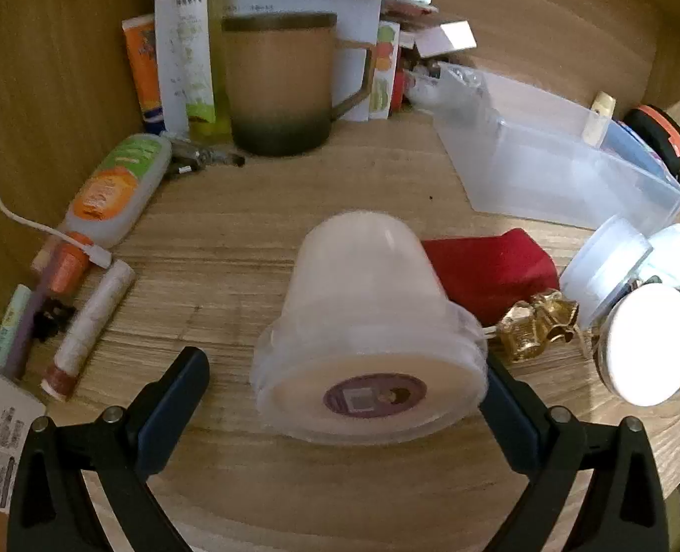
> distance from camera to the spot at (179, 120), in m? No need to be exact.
That's 0.24 m.
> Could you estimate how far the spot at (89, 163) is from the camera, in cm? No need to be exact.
Around 16 cm.
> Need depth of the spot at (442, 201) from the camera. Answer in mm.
About 205 mm.
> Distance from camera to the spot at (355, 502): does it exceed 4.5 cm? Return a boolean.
true
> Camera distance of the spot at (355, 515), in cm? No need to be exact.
The depth is 9 cm.
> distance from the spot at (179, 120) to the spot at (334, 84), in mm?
Around 151 mm.
